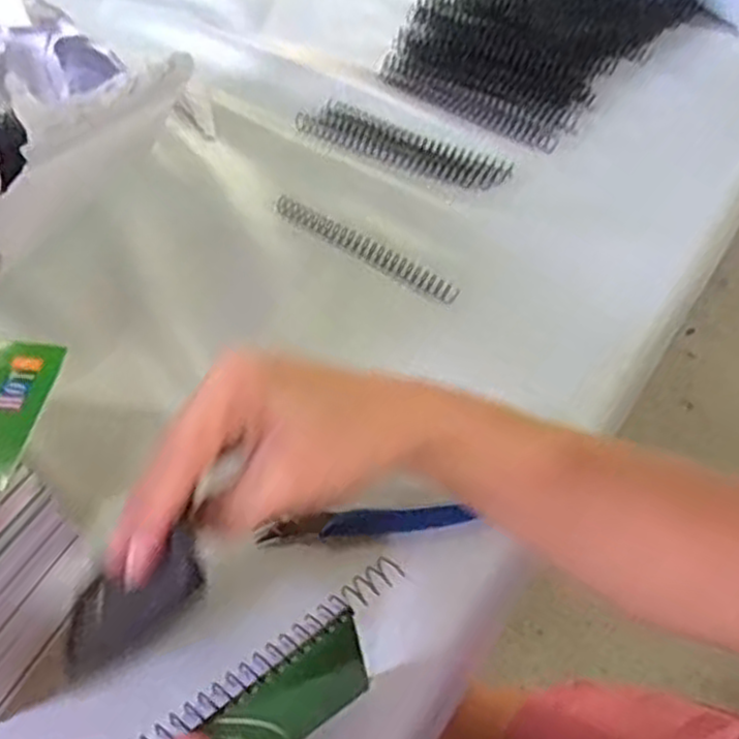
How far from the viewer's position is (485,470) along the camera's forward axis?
1.089 feet

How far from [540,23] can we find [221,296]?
1.114ft

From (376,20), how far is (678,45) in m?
0.245

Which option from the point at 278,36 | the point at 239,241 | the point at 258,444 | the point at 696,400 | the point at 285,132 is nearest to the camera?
the point at 258,444

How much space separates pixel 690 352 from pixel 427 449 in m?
1.324

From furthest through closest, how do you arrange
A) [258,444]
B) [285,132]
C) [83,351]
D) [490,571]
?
[285,132], [83,351], [490,571], [258,444]

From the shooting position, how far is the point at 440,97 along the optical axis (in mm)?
660

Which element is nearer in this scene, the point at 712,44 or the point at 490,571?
the point at 490,571

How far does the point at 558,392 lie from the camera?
0.501 metres

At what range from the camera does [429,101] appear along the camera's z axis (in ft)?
2.163

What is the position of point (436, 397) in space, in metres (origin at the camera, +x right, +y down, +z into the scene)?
(0.026, 0.012, 0.325)

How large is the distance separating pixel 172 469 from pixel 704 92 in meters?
0.602

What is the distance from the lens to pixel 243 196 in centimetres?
58.7

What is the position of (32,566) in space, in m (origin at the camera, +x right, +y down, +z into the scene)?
(-0.154, 0.091, 0.355)

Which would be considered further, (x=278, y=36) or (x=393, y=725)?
(x=278, y=36)

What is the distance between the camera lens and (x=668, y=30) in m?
0.693

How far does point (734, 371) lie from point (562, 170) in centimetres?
102.6

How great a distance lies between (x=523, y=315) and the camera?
536mm

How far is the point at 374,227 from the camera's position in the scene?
0.571 m

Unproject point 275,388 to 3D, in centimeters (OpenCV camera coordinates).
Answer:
(-3.5, 0.8, 29.9)

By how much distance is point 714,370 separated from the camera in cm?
149.7

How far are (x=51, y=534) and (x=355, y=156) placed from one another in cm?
37.3
